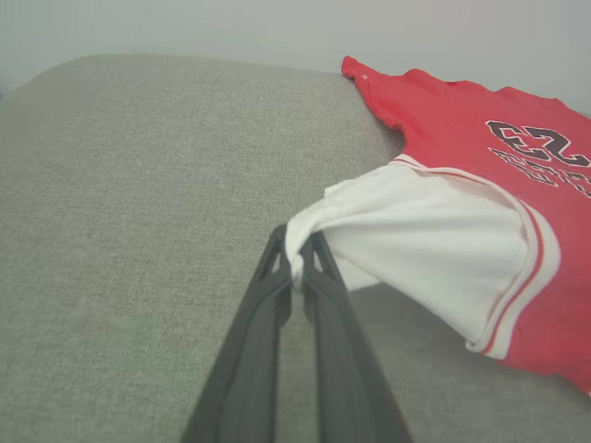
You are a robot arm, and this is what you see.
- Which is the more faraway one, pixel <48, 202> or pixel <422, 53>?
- pixel <422, 53>
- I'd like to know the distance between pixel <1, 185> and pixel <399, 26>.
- roughly 59 cm
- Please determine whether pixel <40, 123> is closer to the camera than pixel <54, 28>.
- yep
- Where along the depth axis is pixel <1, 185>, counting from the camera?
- roughly 22 cm
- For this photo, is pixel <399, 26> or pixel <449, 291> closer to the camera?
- pixel <449, 291>
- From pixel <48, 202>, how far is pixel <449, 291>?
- roughly 26 cm
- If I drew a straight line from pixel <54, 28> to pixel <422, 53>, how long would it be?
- roughly 70 cm
